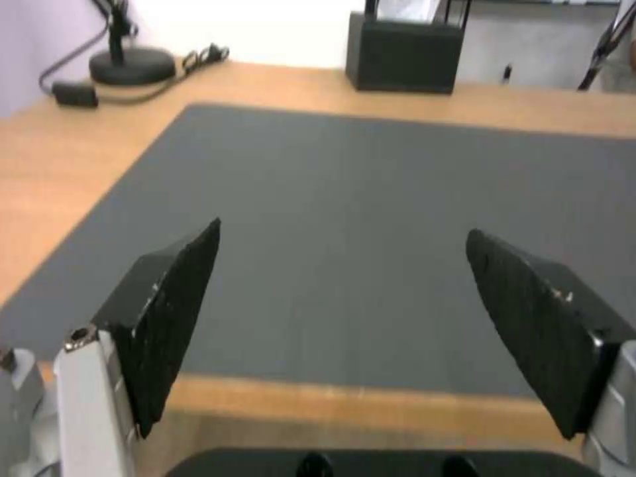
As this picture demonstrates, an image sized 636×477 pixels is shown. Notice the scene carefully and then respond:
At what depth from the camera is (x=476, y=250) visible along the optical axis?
0.12 metres

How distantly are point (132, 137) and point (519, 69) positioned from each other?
10.810 feet

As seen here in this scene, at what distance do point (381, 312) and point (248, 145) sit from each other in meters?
0.27

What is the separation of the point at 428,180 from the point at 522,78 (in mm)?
3150

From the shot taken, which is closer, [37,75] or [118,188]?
[118,188]

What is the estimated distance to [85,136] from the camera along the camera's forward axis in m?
0.41

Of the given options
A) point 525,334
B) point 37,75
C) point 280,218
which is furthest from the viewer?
point 37,75

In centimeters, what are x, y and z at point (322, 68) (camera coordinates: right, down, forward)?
(1.6, -29.2, 72.7)

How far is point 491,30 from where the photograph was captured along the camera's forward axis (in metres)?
2.69

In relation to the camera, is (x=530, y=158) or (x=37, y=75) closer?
(x=530, y=158)

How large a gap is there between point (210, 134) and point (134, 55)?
1.033 feet

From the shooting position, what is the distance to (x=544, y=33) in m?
2.69

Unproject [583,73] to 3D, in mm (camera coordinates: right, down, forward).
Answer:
(2354, -1108, 2796)

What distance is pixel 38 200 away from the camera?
1.004 feet

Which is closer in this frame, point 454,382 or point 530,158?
point 454,382

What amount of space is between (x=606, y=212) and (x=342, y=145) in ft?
1.01

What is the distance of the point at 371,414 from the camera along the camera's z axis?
0.20 m

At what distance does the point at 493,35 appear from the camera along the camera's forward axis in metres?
2.70

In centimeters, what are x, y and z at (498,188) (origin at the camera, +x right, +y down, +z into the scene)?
(21.6, -4.7, 37.8)

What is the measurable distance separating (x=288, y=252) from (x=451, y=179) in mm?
226

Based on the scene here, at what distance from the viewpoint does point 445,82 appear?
0.63 m

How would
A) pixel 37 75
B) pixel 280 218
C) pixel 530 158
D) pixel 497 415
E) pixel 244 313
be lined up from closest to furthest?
pixel 497 415, pixel 244 313, pixel 280 218, pixel 530 158, pixel 37 75

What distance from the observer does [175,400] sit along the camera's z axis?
7.61 inches
